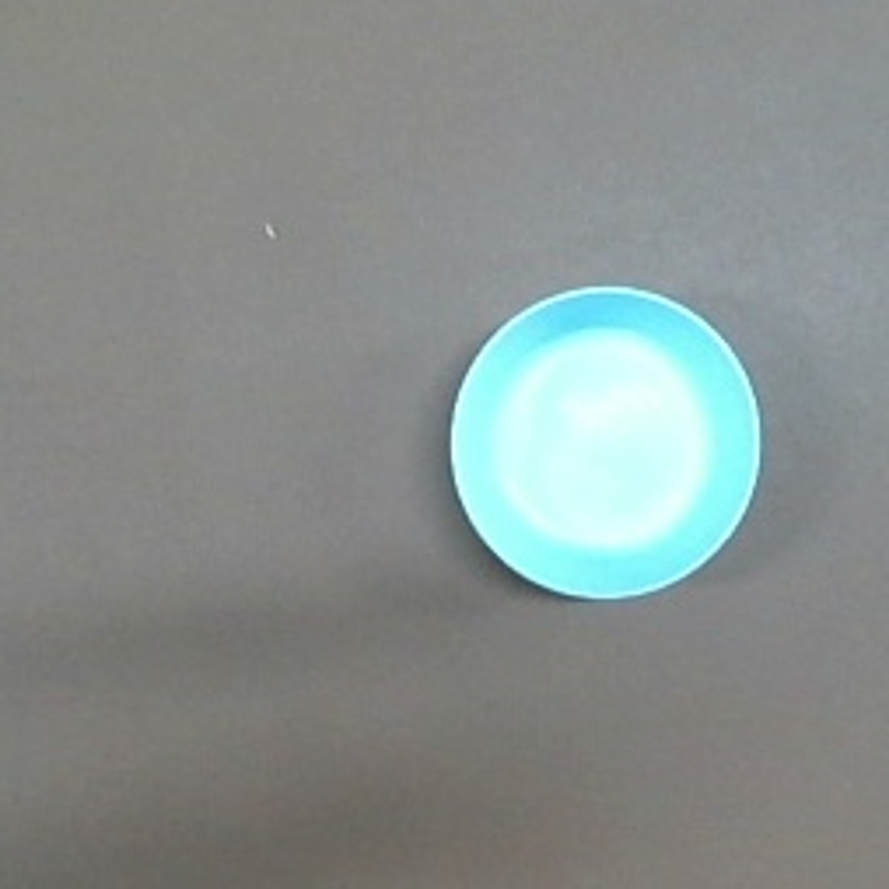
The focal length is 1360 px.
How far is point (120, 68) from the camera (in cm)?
55.0
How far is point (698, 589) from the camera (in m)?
0.576
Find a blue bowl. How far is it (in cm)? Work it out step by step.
Pixel: (603, 442)
Edge pixels: (449, 444), (761, 444)
Span in the image = 761 - 449 = 312 px
Real span ≈ 12.4 cm
Depth = focal length · real span / span in the image = 1360 · 12.4 / 312 = 54.1 cm
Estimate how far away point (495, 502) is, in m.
0.561
